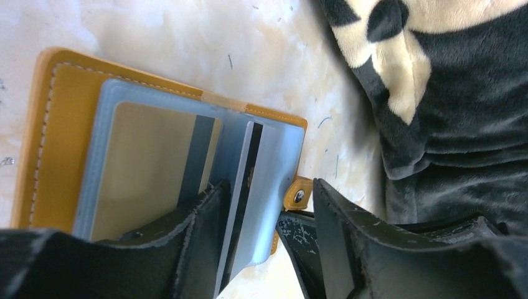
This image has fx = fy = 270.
Relative to the gripper, the card holder seen at (63, 124) is on the left.
The approach-axis offset between the TCP and the credit cards seen at (276, 168) is 1.7 centimeters.
Right now, the blanket seen at (449, 112) is 14.5 centimeters from the gripper tips.
